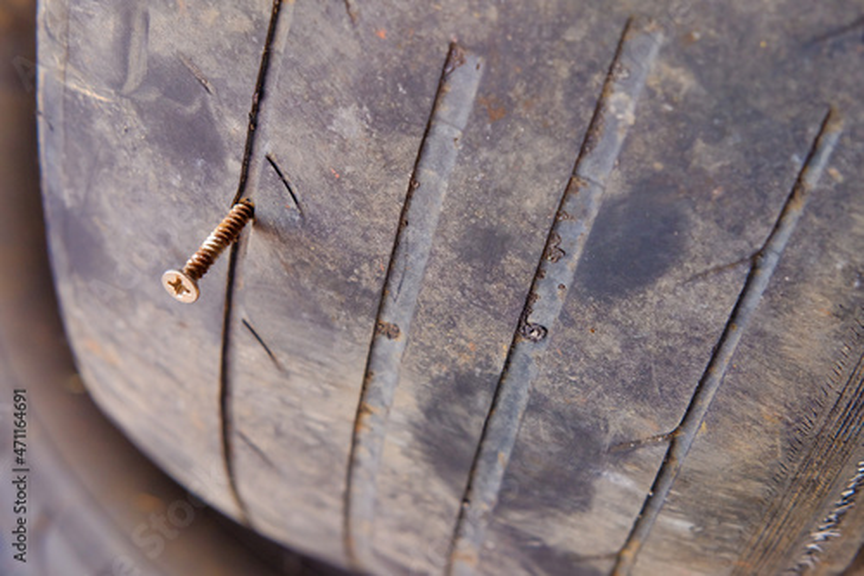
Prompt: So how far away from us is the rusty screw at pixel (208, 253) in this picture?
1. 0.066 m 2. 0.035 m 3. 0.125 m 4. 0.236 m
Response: 4. 0.236 m

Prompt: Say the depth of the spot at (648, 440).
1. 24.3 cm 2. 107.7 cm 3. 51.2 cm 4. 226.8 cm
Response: 1. 24.3 cm

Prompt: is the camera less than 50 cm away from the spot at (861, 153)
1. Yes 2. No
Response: 1. Yes

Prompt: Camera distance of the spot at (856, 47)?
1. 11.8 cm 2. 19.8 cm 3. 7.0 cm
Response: 2. 19.8 cm

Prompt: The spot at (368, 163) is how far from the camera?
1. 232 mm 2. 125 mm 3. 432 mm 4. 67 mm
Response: 1. 232 mm

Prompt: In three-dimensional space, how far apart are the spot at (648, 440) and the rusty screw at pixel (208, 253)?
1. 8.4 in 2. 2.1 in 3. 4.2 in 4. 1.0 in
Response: 3. 4.2 in

